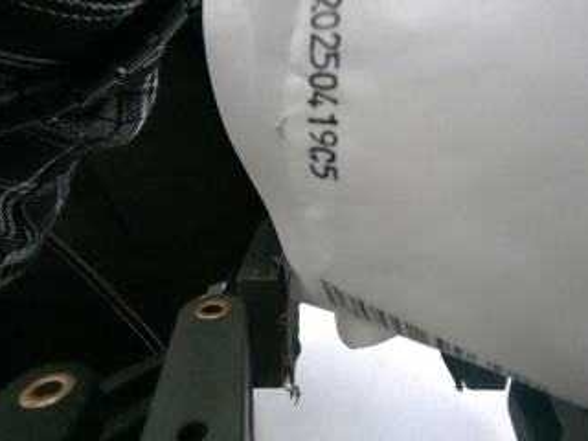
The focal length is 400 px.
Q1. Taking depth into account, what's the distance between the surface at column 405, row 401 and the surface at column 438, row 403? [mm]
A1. 18

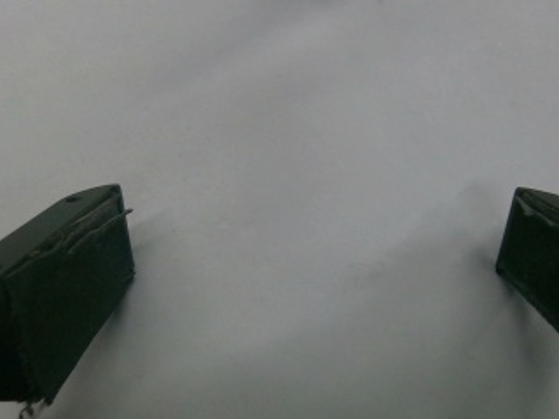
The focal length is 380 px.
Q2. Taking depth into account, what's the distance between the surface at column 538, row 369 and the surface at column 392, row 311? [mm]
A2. 36

